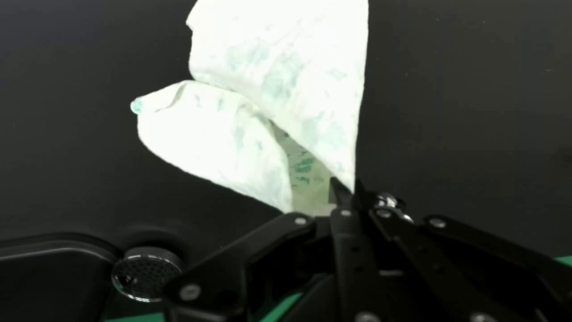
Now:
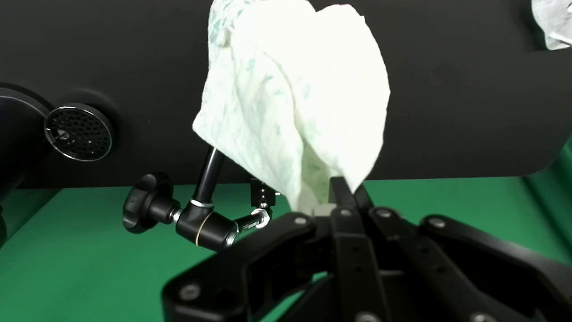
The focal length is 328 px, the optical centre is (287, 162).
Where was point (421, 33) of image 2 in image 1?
[535, 123]
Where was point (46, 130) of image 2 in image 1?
[113, 278]
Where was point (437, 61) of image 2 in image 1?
[553, 148]
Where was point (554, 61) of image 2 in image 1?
out of view
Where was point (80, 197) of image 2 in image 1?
hidden
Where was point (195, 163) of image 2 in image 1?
hidden
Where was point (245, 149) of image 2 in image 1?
moved
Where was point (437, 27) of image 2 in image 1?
[555, 114]
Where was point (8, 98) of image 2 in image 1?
[71, 249]
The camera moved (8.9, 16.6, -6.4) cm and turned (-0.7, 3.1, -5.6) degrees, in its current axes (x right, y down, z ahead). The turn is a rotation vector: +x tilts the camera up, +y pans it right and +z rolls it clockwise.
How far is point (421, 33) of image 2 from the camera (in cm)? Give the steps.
Same point in image 1: (535, 123)
Lens distortion: small
Without the rotation = (535, 123) rotated by (0.7, -3.1, 5.6) degrees = (511, 143)
Disparity in y = 143 − 33 = 110 px
Pixels from centre = 143 − 162 = -19 px
Depth = (focal length × move down − pixels from centre × move ahead) / disparity = (328 × 16.6 − (-19) × (-6.4)) / 110 = (5444.8 − 121.6) / 110 = 5323.2 / 110 = 48.4 cm
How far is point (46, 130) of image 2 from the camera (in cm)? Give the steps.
Same point in image 1: (113, 278)
Lens distortion: small
Without the rotation = (113, 278) rotated by (0.7, -3.1, 5.6) degrees = (80, 258)
Disparity in y = 258 − 130 = 128 px
Pixels from centre = 258 − 162 = 96 px
Depth = (focal length × move down − pixels from centre × move ahead) / disparity = (328 × 16.6 − 96 × (-6.4)) / 128 = (5444.8 − (-614.4)) / 128 = 6059.2 / 128 = 47.3 cm
